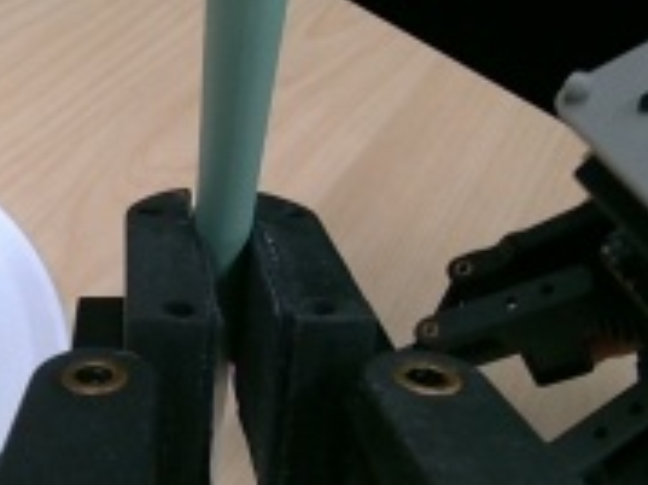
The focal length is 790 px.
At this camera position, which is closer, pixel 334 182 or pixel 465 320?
pixel 465 320

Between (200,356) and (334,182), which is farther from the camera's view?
(334,182)

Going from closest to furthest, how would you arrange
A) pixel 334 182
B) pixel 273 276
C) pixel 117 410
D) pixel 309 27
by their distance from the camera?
pixel 117 410, pixel 273 276, pixel 334 182, pixel 309 27

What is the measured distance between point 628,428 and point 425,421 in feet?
0.487

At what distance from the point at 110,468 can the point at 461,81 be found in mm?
448

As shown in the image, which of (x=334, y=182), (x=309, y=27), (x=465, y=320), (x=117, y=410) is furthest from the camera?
(x=309, y=27)

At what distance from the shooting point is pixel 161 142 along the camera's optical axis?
358 mm

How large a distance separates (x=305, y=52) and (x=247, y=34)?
375 mm

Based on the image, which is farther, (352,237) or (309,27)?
(309,27)

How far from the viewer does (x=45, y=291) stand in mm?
269

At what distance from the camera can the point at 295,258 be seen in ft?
0.313

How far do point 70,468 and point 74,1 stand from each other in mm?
389

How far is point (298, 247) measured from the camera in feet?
0.323

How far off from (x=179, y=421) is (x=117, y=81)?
0.319 metres

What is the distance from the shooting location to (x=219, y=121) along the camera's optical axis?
0.290ft

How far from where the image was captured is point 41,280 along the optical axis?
271 millimetres

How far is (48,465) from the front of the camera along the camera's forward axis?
0.198 ft

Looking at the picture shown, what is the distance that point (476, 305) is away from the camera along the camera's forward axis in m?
0.243

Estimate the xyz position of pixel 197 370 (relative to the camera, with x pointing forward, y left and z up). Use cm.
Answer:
(8.2, 1.3, -1.4)

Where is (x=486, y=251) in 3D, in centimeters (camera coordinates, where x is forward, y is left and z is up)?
(25.5, -4.8, -0.3)

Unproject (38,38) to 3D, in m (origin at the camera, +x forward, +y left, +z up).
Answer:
(0.374, 0.141, 0.102)

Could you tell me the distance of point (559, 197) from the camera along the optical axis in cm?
44.3

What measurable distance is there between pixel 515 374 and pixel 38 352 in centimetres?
19.8
